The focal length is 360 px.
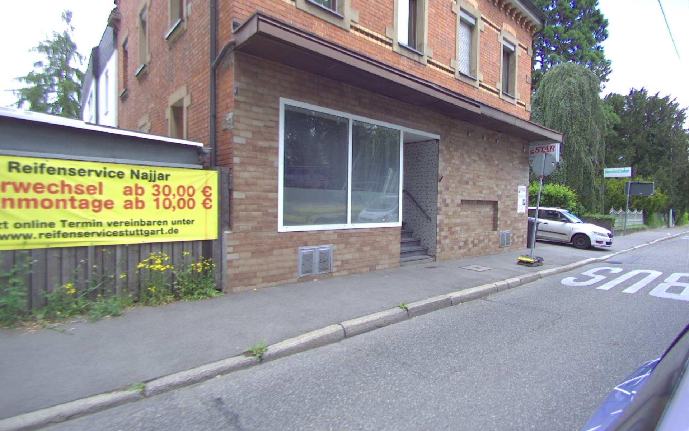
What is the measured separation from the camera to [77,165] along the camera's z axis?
4338 mm

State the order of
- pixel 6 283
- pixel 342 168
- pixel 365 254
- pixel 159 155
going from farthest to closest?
pixel 342 168 > pixel 365 254 > pixel 159 155 > pixel 6 283

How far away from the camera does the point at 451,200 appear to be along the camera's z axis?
938cm

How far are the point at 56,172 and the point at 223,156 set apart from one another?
218 cm

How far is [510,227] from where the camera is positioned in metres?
11.7

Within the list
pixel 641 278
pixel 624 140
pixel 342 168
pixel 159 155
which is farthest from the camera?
pixel 624 140

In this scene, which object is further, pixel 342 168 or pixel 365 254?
pixel 342 168

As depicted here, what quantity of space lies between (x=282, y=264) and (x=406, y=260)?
132 inches

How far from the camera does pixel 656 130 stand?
109ft

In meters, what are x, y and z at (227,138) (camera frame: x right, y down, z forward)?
(-1.77, -1.11, 5.62)

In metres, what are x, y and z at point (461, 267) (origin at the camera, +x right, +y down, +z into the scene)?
(2.82, 1.26, 8.25)

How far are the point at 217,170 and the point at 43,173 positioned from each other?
205 cm

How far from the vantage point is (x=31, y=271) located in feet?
13.4

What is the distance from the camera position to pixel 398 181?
31.8 feet

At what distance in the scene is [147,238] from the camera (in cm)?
485

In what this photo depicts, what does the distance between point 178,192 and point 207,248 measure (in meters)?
0.89

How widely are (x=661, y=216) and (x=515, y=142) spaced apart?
29.1m

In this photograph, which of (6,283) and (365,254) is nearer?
(6,283)

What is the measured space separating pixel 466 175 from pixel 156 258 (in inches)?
313

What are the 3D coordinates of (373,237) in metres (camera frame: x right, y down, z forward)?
(0.71, 0.52, 7.49)

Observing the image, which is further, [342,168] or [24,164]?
[342,168]

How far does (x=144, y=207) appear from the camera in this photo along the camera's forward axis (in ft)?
15.9

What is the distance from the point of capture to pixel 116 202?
181 inches
